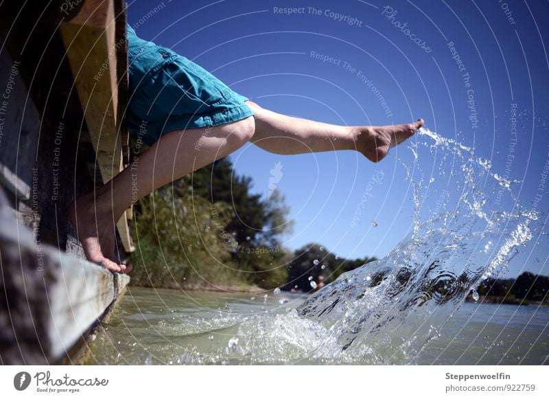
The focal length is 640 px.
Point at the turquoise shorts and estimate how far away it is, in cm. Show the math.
Location: (177, 95)
Edges: (129, 84), (252, 112)
Apparent size = sqrt((252 - 129)^2 + (112 - 84)^2) = 126 px
Real size ≈ 36.0 cm
Distance = focal length * real size / apparent size = 640 * 36.0 / 126 = 182.9 cm
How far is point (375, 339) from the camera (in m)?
2.04
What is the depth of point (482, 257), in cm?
224.5
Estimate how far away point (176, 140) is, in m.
1.78
